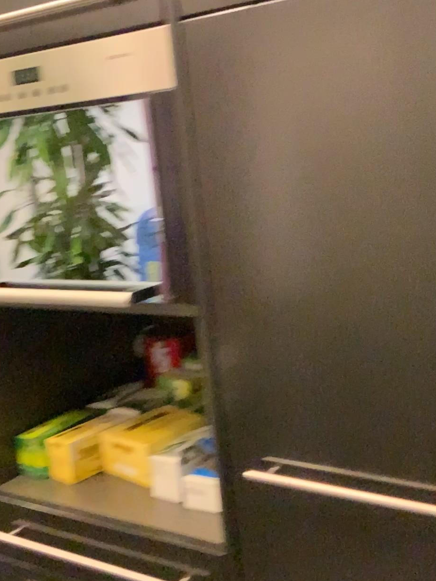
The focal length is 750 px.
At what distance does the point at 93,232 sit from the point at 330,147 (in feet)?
1.40

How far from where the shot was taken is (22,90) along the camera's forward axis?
3.90 feet

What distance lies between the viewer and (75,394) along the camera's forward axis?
1587 millimetres

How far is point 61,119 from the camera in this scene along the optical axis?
1167mm

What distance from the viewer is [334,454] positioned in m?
1.00

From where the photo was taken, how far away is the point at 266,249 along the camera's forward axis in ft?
3.18

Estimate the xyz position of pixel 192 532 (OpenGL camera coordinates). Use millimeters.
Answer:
(-39, -377, -1178)

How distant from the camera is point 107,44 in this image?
3.47ft

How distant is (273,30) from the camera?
2.94 feet

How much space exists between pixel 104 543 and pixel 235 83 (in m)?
0.82

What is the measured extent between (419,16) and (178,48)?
32 cm

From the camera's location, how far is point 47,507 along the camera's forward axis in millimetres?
1389

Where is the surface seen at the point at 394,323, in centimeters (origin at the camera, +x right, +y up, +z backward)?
(21, -4, -90)

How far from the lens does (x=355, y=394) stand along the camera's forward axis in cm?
95

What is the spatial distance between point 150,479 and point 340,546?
45cm

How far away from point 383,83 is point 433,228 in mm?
173

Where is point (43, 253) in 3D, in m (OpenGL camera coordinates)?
(-0.28, 0.06, -1.21)

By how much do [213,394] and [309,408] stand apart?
5.7 inches
